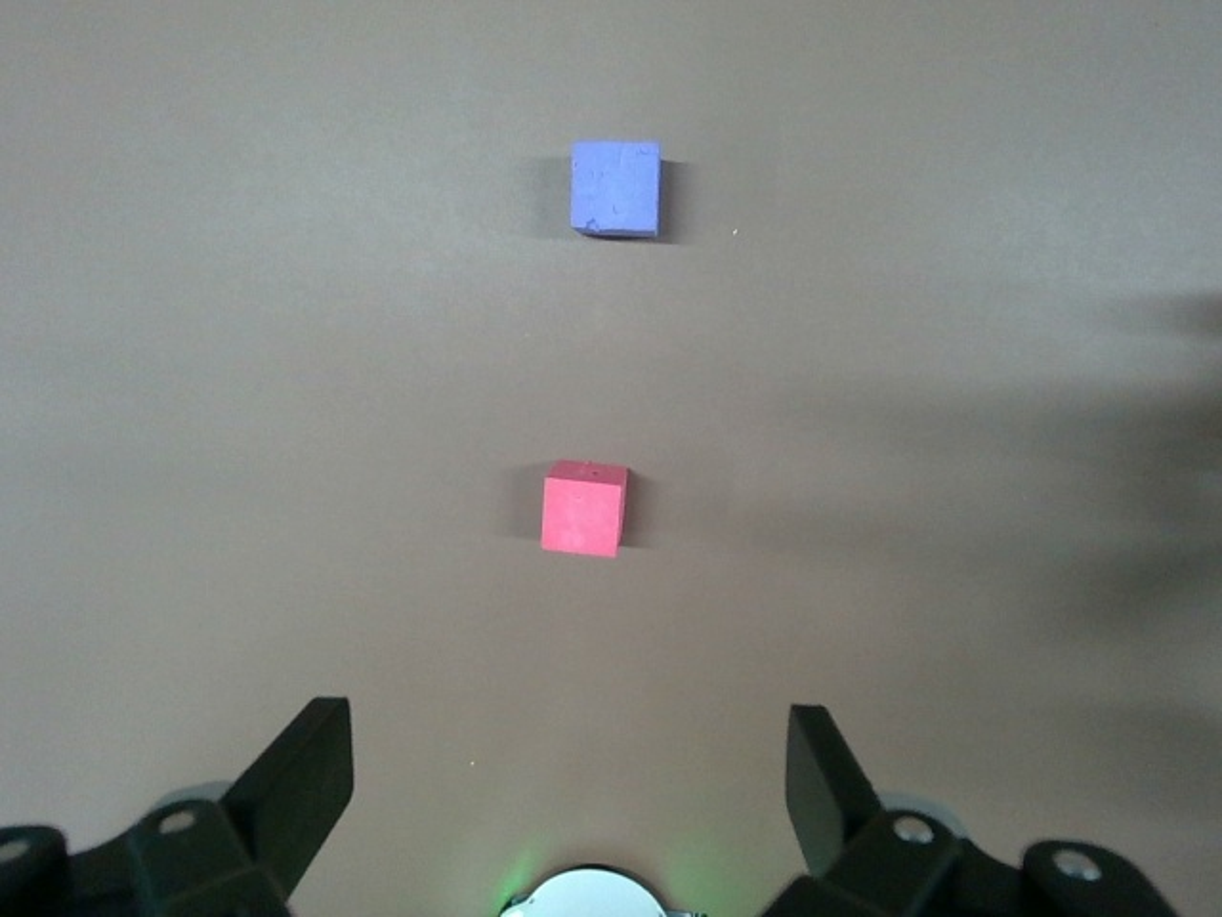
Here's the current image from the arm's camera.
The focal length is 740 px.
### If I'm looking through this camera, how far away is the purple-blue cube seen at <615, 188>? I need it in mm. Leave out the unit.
517

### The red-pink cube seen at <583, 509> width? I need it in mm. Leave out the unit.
63

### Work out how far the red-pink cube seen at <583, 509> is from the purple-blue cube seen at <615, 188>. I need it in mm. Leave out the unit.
235

